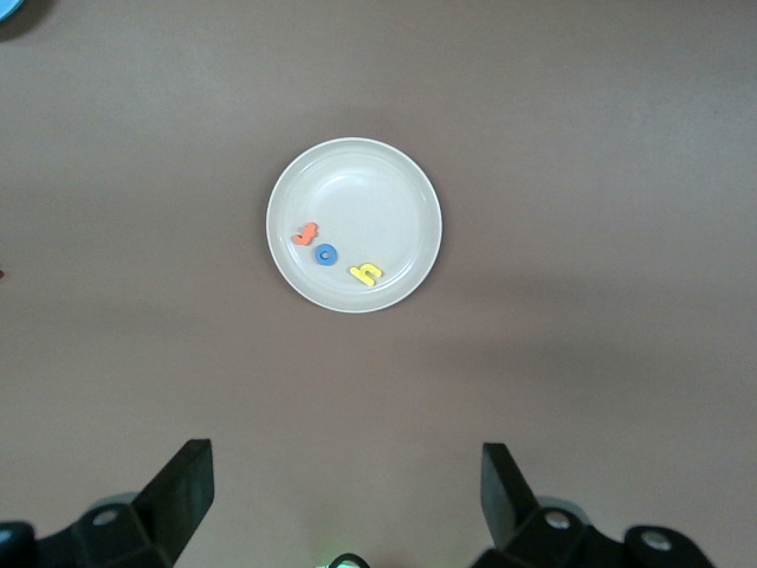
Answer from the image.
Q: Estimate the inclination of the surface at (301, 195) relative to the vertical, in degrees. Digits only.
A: 70
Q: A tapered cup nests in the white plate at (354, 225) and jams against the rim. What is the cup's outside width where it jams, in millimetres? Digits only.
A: 187
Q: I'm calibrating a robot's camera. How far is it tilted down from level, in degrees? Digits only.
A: 76
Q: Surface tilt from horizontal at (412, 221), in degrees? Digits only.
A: 17
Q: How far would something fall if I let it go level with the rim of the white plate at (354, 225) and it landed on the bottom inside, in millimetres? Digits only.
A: 18
